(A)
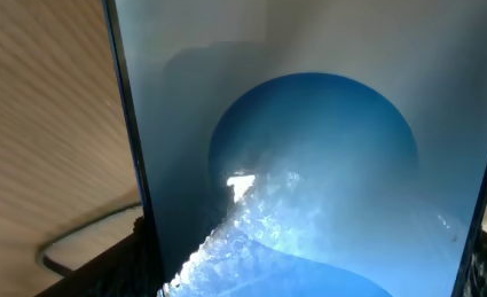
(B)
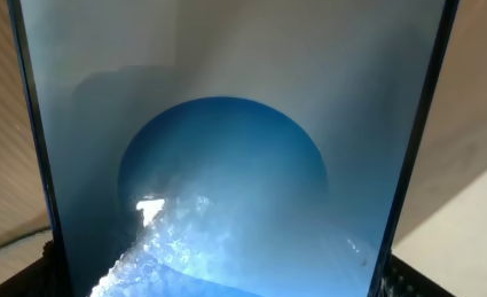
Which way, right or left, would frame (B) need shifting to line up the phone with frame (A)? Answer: Right
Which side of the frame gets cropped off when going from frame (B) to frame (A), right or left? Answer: Right
